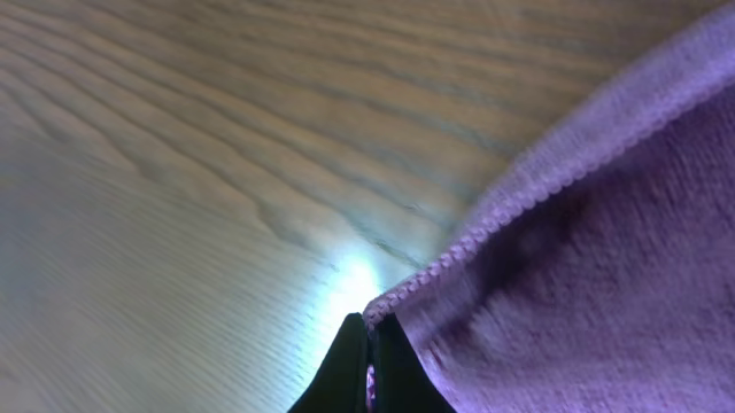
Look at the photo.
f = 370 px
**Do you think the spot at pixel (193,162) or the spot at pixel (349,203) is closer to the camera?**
spot at pixel (349,203)

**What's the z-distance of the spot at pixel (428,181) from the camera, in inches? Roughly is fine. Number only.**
5

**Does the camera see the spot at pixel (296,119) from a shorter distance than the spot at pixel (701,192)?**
No

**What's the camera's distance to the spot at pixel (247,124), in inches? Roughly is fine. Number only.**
6

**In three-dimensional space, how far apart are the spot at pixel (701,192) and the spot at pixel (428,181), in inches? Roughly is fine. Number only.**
3

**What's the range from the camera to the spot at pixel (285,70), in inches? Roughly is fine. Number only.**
6

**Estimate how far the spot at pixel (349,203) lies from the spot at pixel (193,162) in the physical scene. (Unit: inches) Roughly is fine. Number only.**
3

